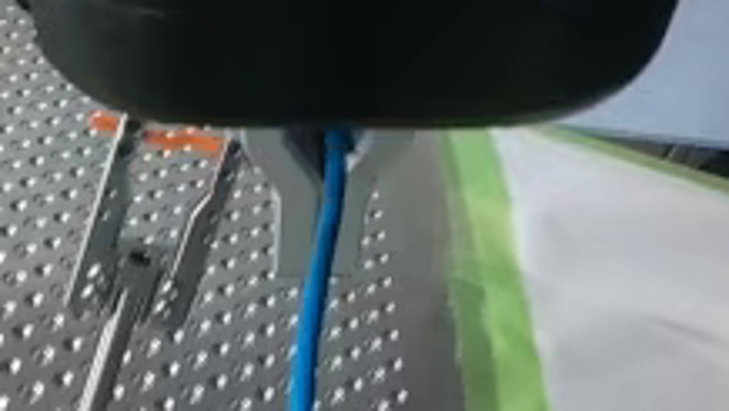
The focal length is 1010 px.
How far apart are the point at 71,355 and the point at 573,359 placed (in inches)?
10.00

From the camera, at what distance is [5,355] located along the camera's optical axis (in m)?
0.37

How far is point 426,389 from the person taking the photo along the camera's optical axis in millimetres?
451

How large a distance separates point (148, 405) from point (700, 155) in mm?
552

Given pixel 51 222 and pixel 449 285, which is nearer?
pixel 51 222

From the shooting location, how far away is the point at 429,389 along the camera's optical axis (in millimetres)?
452

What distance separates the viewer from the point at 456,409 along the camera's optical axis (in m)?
0.45

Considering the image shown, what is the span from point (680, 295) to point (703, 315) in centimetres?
1.7

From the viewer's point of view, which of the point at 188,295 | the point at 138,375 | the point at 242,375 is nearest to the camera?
the point at 188,295

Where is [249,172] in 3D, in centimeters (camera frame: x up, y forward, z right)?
(1.8, 54.3, -6.2)

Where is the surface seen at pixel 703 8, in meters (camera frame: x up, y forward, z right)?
(0.166, 0.896, 0.282)

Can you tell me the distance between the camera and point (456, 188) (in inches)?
24.27

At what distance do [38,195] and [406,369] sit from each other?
18.7cm

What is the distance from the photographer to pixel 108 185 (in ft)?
0.78

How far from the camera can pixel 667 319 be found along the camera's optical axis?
59.8cm

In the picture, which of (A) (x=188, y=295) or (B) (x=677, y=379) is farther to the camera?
(B) (x=677, y=379)

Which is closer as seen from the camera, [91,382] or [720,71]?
[91,382]

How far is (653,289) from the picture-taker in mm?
619

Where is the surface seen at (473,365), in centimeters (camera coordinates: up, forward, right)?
(-7.4, 48.0, 5.0)

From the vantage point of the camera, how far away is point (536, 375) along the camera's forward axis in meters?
0.49

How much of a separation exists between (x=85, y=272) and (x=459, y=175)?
1.320 ft

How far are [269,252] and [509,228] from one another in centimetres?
16.8

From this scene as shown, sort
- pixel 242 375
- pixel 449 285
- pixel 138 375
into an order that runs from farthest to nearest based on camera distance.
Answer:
pixel 449 285 → pixel 242 375 → pixel 138 375
